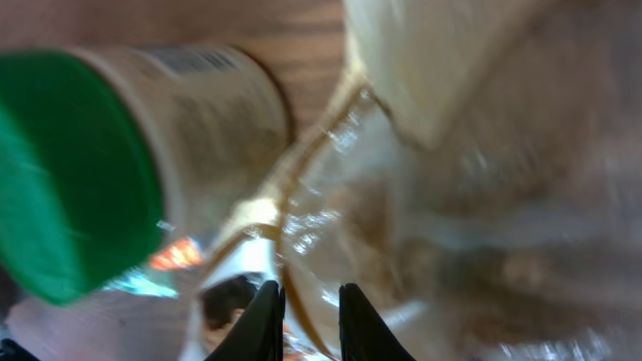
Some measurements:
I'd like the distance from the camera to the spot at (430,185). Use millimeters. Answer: ~104 mm
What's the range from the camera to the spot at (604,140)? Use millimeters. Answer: ~86 mm
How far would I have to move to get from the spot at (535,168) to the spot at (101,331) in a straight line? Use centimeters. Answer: ~42.7 cm
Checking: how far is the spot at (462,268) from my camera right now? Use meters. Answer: ~0.107 m
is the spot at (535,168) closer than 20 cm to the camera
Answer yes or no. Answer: Yes
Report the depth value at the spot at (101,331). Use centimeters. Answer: ~35.4 cm
